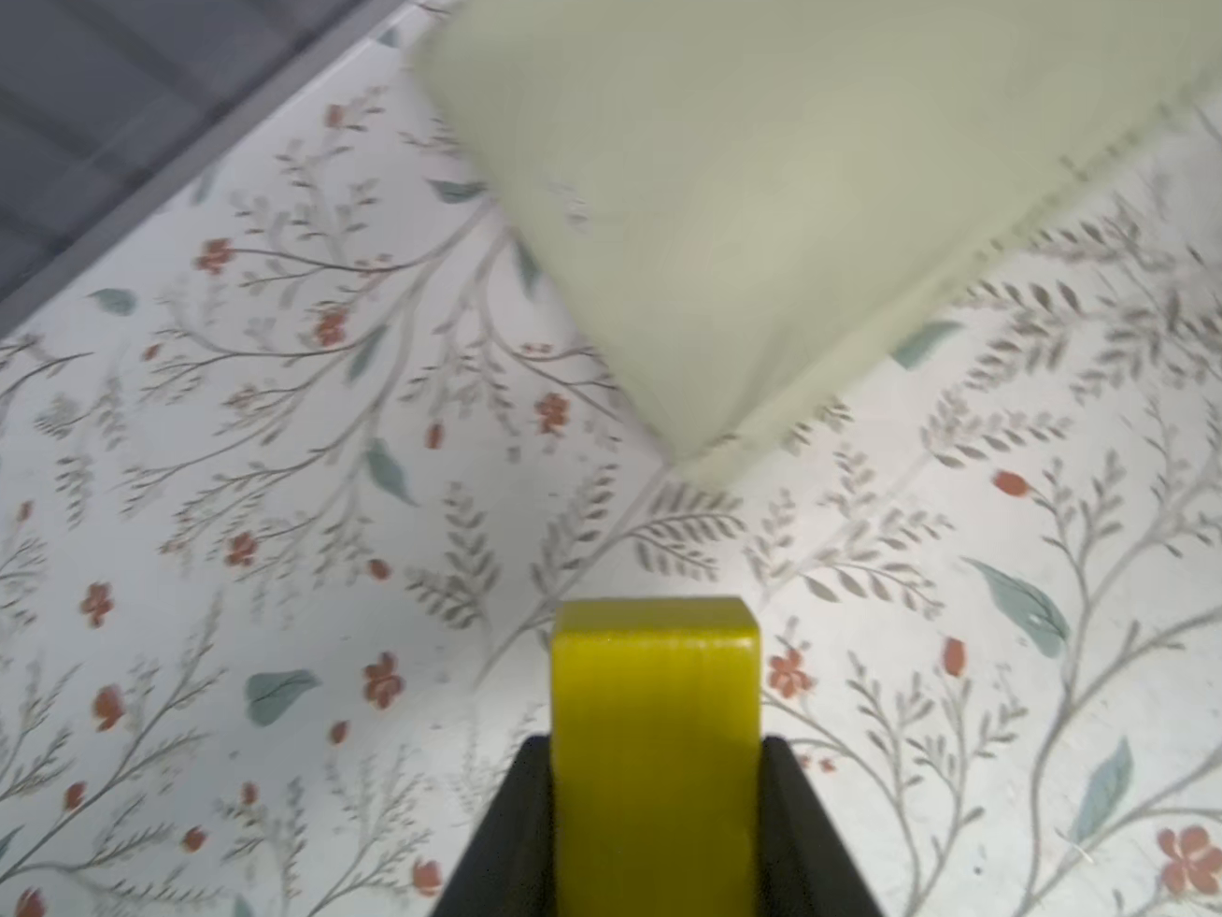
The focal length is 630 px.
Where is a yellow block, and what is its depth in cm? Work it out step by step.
Location: (656, 664)
Endpoints: (553, 785), (756, 785)
Size in pixels = 756 − 553 = 203 px
Actual size ≈ 2.6 cm
Depth = focal length × actual size / size in pixels = 630 × 2.6 / 203 = 8.1 cm
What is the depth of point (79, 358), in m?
0.290
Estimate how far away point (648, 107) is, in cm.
19.1
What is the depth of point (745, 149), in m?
0.182
